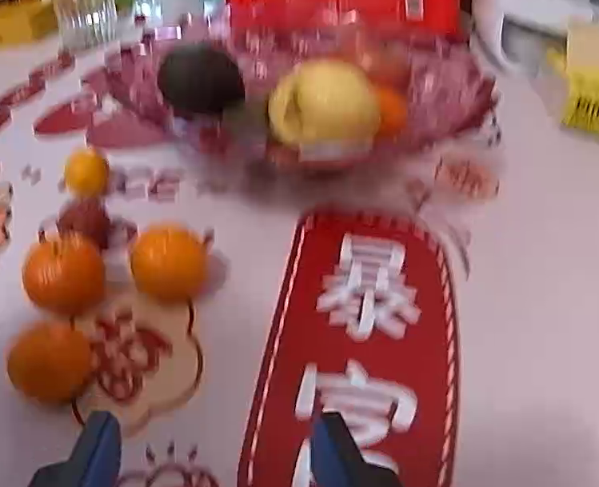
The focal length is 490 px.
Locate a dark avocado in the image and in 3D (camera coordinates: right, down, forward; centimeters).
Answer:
[201,80], at (-6.2, -11.0, 31.0)

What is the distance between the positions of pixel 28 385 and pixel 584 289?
1.034 ft

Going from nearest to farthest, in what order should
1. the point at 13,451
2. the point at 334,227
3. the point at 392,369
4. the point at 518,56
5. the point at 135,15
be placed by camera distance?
the point at 13,451 < the point at 392,369 < the point at 334,227 < the point at 518,56 < the point at 135,15

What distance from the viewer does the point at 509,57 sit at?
1.654ft

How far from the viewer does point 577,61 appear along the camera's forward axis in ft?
1.399

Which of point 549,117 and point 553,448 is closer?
point 553,448

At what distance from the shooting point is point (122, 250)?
0.906 feet

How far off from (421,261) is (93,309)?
0.188 metres

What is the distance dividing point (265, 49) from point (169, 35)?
0.298ft

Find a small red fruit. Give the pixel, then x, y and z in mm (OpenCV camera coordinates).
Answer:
(85, 218), at (-122, -16, 262)

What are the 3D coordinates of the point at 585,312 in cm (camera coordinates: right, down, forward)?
(17.7, 3.6, 26.0)

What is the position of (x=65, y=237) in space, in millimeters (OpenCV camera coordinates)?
(-119, -5, 231)

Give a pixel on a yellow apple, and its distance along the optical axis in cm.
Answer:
[325,101], 27.0 cm

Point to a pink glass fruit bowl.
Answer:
(453, 97)

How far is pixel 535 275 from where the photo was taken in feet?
0.915

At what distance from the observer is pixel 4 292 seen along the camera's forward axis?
24.7 cm

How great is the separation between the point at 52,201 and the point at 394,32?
31.9 centimetres

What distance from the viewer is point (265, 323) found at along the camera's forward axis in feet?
0.794

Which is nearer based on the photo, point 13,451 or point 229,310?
point 13,451

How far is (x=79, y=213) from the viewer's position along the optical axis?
26.3 cm

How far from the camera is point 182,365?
22.1 centimetres
